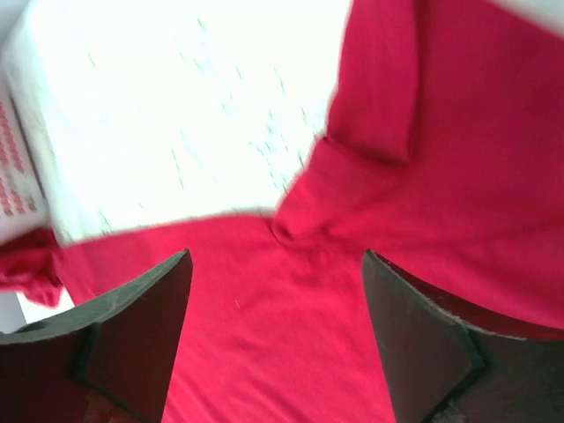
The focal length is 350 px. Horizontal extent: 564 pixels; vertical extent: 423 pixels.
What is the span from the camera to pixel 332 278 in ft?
0.685

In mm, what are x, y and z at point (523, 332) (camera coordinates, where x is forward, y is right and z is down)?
(64, 45, 22)

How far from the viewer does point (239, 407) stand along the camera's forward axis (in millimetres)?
302

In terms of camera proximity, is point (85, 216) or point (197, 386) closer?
point (197, 386)

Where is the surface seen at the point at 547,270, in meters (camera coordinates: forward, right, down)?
(0.144, 0.113, 0.025)

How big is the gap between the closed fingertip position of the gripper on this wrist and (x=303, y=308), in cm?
9.3

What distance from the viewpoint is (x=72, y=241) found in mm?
437

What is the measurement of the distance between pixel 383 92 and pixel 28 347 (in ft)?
0.546

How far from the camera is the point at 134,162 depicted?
316 millimetres

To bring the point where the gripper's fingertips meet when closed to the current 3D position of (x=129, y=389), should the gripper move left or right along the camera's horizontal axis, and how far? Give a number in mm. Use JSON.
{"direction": "left", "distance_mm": 37}

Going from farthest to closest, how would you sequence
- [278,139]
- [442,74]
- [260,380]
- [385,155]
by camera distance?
[260,380] → [278,139] → [385,155] → [442,74]

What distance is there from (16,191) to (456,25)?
1.567 ft

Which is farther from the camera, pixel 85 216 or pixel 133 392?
pixel 85 216

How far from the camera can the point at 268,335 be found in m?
0.257

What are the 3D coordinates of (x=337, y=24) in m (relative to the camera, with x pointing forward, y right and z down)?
(0.178, 0.030, -0.098)

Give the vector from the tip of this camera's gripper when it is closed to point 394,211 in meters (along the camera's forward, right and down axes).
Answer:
(0.029, 0.061, -0.021)

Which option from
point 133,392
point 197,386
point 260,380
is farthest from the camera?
point 197,386

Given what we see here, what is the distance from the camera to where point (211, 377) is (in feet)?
1.043

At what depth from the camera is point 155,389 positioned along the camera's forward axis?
105mm

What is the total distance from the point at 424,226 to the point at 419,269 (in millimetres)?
23

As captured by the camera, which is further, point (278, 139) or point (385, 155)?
point (278, 139)

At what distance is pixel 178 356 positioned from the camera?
344 mm

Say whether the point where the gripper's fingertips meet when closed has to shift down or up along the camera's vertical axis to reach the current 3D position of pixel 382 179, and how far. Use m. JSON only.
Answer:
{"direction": "up", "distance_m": 0.038}

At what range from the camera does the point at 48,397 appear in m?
0.060

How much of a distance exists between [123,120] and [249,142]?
15.1 centimetres

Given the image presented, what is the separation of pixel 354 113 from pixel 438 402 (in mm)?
139

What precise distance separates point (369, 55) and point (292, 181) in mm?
83
